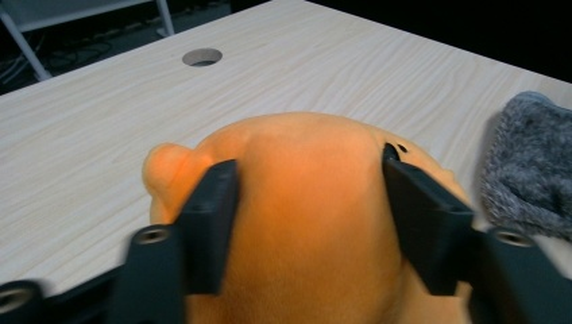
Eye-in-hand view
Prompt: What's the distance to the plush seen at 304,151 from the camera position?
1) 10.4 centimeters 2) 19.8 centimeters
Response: 1) 10.4 centimeters

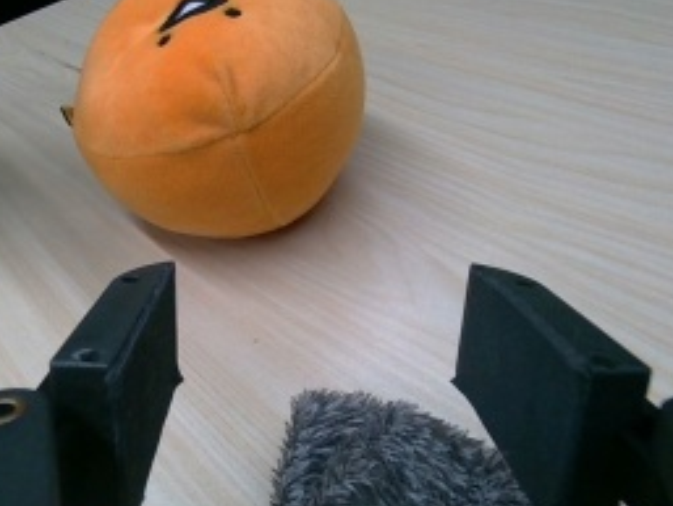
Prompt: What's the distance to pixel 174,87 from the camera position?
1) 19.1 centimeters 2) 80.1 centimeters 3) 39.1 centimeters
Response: 1) 19.1 centimeters

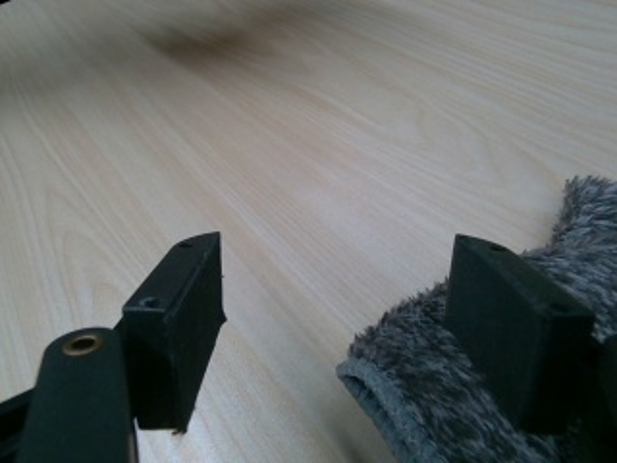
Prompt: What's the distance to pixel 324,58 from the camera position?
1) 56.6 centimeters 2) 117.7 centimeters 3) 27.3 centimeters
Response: 3) 27.3 centimeters

